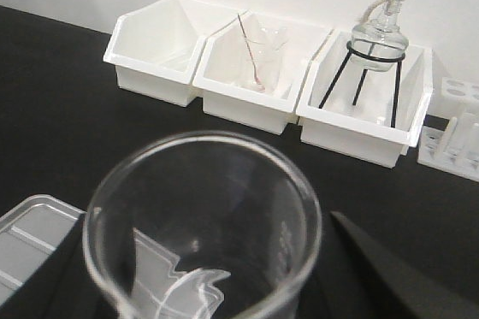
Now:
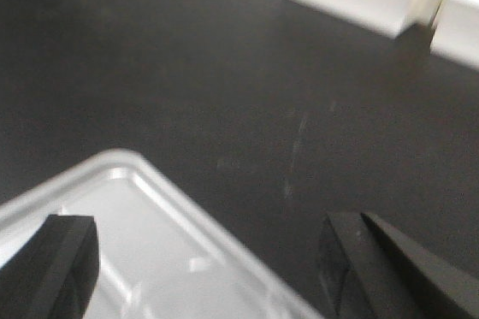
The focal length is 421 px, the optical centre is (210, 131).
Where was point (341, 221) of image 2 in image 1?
on the gripper
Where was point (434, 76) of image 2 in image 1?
[206, 125]
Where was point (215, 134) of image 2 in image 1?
[88, 177]
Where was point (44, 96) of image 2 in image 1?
out of view
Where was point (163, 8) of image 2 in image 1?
[42, 107]
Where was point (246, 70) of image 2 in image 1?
[101, 139]
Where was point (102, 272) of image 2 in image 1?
[41, 245]
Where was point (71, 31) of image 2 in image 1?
out of view
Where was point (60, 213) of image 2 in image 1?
[12, 228]
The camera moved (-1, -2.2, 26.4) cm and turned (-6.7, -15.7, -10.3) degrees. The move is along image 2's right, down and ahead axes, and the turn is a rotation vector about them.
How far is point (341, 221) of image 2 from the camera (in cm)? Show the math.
In image 1: it moves with the camera, so can't triangulate
Depth ≈ 10.4 cm
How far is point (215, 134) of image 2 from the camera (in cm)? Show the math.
In image 1: (88, 177)
Lens distortion: small
With the camera's turn undone = (88, 177) rotated by (6.7, 15.7, 10.3) degrees = (205, 115)
Disparity in y = 115 - 134 = -19 px
Pixels from centre = 115 - 131 = -16 px
Depth = (focal length * move down - pixels from centre * move ahead) / disparity = (421 * (-2.2) - (-16) * 26.4) / (-19) = (-926.2 - (-422.4)) / (-19) = -503.8 / (-19) = 26.5 cm
